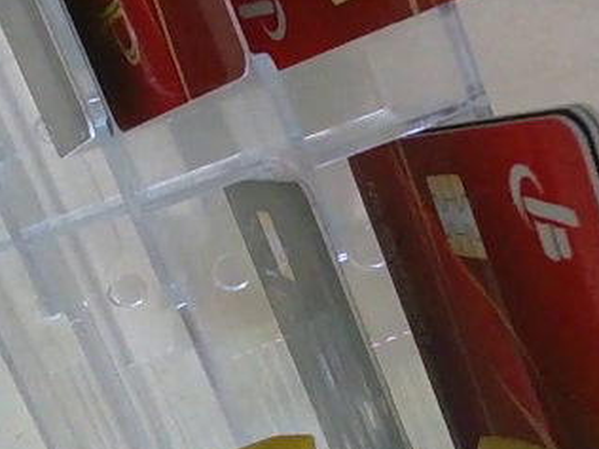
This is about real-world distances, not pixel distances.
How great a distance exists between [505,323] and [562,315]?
1.4cm

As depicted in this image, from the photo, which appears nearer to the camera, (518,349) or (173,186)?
(518,349)

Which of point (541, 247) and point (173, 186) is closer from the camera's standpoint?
point (541, 247)

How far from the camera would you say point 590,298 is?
0.070 m

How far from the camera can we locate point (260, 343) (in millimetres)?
189

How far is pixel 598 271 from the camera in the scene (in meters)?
0.067

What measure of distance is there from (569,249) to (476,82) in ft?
0.376

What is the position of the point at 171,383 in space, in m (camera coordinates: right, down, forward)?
(-0.031, 0.039, 0.190)

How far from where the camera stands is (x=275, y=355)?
0.189 metres

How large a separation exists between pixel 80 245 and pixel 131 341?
0.026 m

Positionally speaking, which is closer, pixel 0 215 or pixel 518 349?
pixel 518 349

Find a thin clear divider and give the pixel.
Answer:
(326,357)

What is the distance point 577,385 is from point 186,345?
12.5 centimetres

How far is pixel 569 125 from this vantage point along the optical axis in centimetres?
6.3

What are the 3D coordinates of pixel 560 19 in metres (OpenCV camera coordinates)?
(0.065, -0.051, 0.178)

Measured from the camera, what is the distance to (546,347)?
0.269 feet

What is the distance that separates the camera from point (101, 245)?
18.4cm

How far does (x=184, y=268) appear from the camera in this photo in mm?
185
